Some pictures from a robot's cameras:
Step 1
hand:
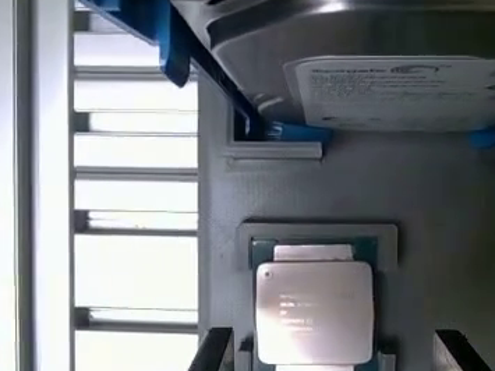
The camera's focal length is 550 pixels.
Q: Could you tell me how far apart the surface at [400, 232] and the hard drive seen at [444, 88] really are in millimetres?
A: 103 mm
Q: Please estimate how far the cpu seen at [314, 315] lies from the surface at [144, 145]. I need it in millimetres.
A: 94 mm
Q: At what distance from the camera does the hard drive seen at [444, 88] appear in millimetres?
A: 110 mm
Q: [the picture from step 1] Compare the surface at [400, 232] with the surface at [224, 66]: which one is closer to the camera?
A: The surface at [224, 66]
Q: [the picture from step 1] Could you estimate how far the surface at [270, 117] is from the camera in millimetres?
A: 164 mm
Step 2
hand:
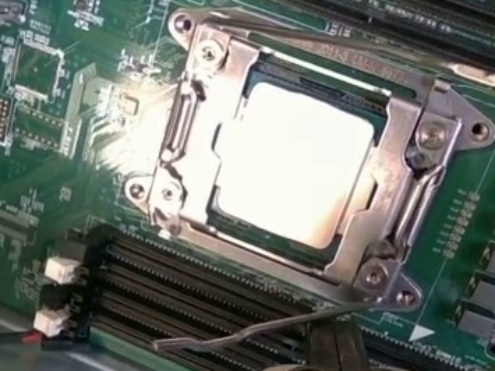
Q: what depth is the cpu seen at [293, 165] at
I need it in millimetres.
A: 162 mm
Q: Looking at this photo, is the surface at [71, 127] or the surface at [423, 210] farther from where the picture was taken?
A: The surface at [71, 127]
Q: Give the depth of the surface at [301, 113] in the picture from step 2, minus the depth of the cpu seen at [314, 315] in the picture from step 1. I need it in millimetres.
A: -36 mm
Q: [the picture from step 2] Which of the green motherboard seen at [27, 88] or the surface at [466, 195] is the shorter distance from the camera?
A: The surface at [466, 195]
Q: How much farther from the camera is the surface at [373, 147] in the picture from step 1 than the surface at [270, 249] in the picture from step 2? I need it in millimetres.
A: 30 mm
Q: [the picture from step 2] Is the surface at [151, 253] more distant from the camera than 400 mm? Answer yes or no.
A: No
